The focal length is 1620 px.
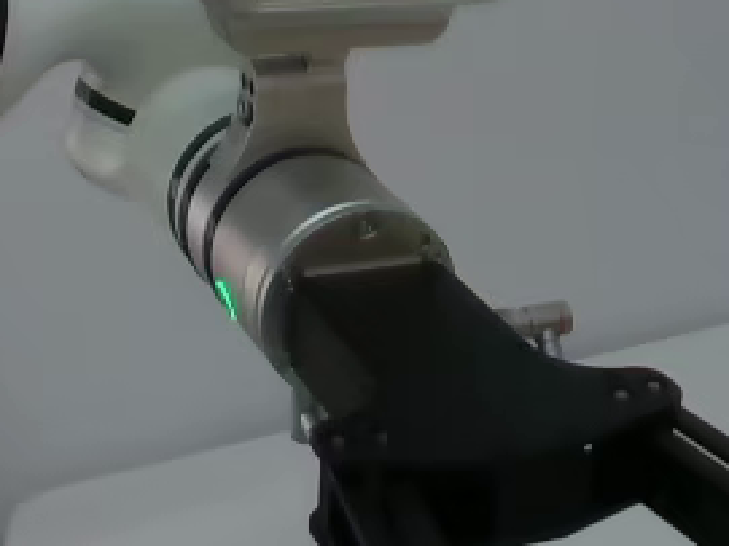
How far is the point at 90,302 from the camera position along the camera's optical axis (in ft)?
2.873

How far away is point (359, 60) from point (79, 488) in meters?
0.272

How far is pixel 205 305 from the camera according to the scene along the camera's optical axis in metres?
0.886

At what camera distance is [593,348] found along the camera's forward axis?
92.1 cm

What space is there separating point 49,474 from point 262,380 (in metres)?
0.125

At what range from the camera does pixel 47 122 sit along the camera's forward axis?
0.851 metres

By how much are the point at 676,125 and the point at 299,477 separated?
0.941ft

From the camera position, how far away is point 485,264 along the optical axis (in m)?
0.905

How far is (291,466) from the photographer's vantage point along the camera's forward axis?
83.8 centimetres

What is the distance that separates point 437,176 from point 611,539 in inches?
11.01

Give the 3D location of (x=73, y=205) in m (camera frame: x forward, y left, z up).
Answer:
(0.863, 0.153, 0.036)

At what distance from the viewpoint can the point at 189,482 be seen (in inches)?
33.32

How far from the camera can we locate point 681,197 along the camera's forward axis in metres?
0.908

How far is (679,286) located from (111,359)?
12.56 inches

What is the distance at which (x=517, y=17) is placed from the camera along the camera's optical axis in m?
0.875

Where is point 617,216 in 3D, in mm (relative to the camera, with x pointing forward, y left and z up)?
(906, -141, 32)

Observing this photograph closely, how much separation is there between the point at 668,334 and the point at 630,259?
0.050 meters

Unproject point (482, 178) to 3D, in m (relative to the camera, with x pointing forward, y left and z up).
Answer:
(0.893, -0.065, 0.052)
